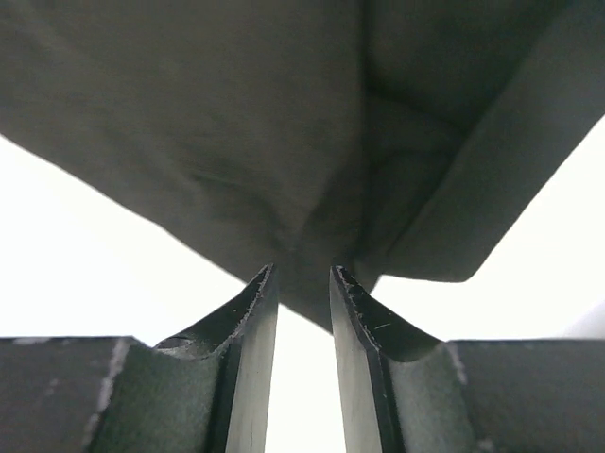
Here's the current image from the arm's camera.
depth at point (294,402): 25.4 cm.
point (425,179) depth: 14.6 cm.
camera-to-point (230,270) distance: 20.2 cm.
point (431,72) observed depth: 12.8 cm.
